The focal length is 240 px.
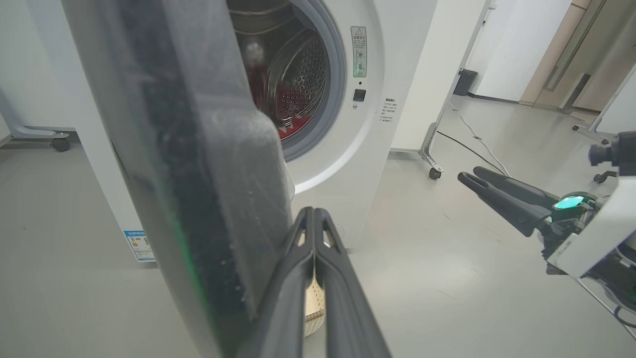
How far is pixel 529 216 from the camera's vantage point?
23.7 centimetres

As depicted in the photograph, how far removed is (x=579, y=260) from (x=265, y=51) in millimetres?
729

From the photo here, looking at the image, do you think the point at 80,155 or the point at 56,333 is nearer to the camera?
the point at 56,333

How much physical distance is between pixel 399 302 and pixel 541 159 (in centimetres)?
175.3

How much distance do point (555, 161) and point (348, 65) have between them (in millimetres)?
2038

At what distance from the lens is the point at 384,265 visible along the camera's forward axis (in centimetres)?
71.8

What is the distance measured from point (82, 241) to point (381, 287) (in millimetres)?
822

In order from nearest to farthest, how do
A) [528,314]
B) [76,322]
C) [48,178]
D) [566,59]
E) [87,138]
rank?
[87,138] → [76,322] → [528,314] → [48,178] → [566,59]

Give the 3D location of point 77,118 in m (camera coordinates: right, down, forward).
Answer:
(-0.378, -0.117, 0.361)

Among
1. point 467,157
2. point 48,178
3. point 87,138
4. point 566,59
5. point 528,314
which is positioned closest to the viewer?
point 87,138

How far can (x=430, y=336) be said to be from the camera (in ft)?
1.846

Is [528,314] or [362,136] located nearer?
[362,136]

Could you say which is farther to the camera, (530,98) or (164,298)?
(530,98)

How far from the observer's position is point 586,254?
6.24 inches

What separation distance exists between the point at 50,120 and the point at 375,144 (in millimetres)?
1270

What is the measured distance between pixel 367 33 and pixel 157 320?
0.690 meters

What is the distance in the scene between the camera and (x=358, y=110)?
463mm

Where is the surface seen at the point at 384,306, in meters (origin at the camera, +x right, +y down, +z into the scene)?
(0.168, 0.289, 0.613)

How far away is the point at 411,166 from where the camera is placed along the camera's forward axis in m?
1.268

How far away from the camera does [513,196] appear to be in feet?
0.807

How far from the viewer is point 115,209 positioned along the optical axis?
0.473m

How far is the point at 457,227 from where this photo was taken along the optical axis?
0.920m

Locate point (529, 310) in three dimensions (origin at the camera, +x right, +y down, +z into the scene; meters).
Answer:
(0.596, 0.331, 0.657)
